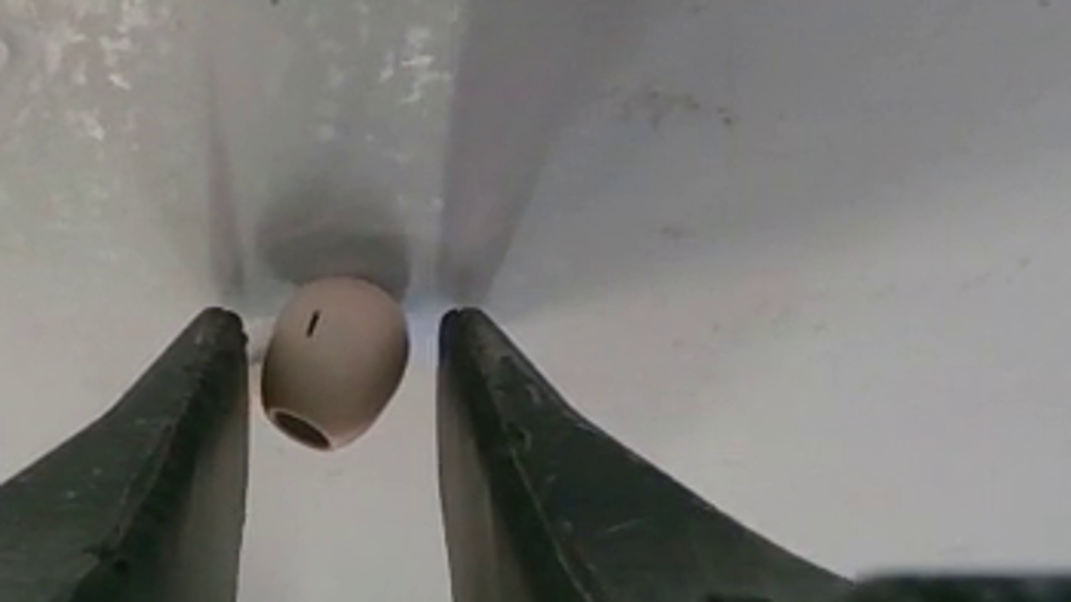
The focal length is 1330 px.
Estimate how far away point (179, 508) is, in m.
0.09
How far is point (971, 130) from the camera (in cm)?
12.1
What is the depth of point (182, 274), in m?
0.15
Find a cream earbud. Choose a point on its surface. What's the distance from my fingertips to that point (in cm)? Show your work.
Where the fingertips would meet: pixel (335, 330), depth: about 14.9 cm
Cream earbud: pixel (336, 345), depth: about 13.9 cm
Ahead = object depth - fingertip depth = 13.9 - 14.9 = -1.0 cm
Right of the fingertips: about 0.0 cm
Down from the fingertips: about 0.0 cm
Straight-line distance = sqrt(ahead^2 + right^2 + down^2) = sqrt((-1.0)^2 + 0.0^2 + 0.0^2) = 1.0 cm
